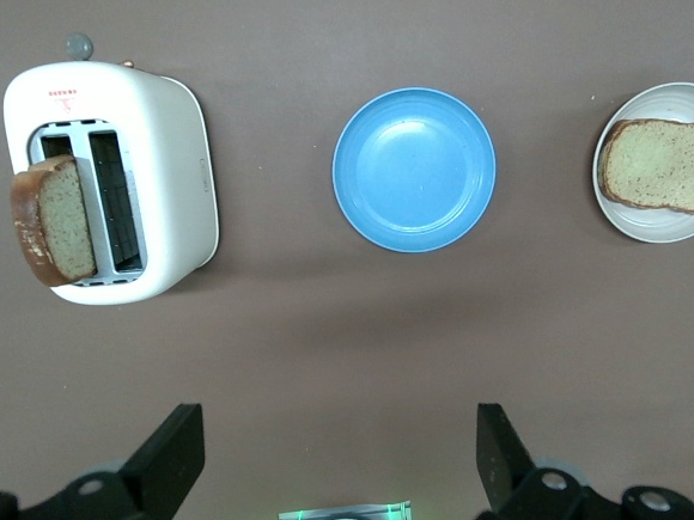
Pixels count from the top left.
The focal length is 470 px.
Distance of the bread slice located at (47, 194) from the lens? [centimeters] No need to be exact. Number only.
37
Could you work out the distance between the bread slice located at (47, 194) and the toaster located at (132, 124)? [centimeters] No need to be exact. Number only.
9
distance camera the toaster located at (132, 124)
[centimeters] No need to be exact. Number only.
41
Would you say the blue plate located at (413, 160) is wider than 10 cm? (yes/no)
yes
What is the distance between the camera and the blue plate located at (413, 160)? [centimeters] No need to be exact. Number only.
58
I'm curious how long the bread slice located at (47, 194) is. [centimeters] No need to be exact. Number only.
10
